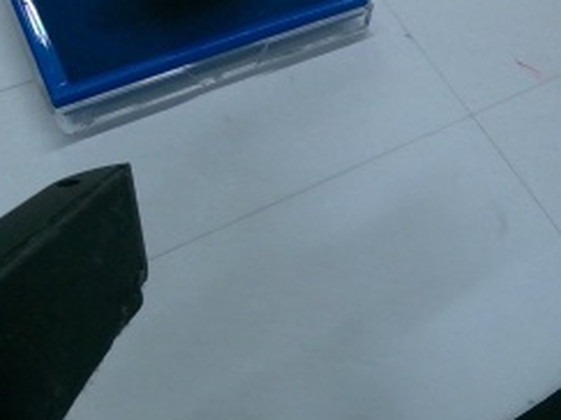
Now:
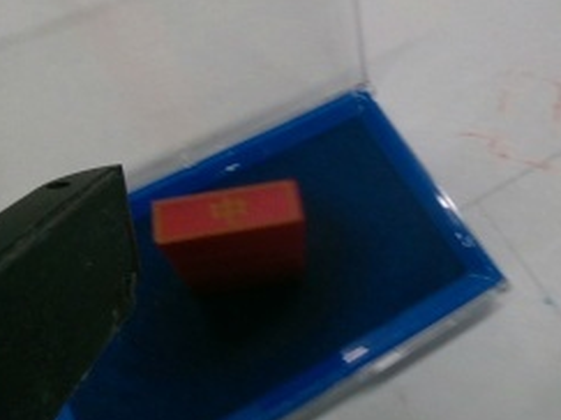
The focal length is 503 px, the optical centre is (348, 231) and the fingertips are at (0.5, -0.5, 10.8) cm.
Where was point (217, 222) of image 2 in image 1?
out of view
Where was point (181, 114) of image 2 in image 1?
out of view
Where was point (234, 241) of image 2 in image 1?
out of view
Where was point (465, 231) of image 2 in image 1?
out of view
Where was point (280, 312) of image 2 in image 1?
[204, 4]
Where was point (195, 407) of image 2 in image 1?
[139, 47]
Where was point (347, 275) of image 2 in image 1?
out of view
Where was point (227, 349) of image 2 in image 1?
[165, 20]
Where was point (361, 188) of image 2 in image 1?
out of view
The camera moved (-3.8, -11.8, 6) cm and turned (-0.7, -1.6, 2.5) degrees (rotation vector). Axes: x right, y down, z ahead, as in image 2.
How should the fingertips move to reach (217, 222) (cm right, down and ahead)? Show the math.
In image 1: out of view, so can't triangulate
Estimated depth ≈ 11.5 cm
Right of the camera = (x - centre x) × depth / focal length = (217 - 348) × 11.5 / 503 = -3.0 cm
Down from the camera = (y - centre y) × depth / focal length = (222 - 231) × 11.5 / 503 = -0.2 cm
Offset = (right, down, depth) - fingertips = (-3.0, -0.2, 11.5) - (0.5, -0.5, 10.8) = (-3.5, 0.3, 0.7) cm
Would the fingertips close on that exact spot? maybe
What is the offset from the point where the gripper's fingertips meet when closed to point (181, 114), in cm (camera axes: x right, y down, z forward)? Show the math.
In image 1: out of view, so can't triangulate
Estimated depth ≈ 18.9 cm
Right of the camera = (x - centre x) × depth / focal length = (181 - 348) × 18.9 / 503 = -6.3 cm
Down from the camera = (y - centre y) × depth / focal length = (114 - 231) × 18.9 / 503 = -4.4 cm
Offset = (right, down, depth) - fingertips = (-6.3, -4.4, 18.9) - (0.5, -0.5, 10.8) = (-6.8, -3.9, 8.1) cm
Would the fingertips close on that exact spot? no
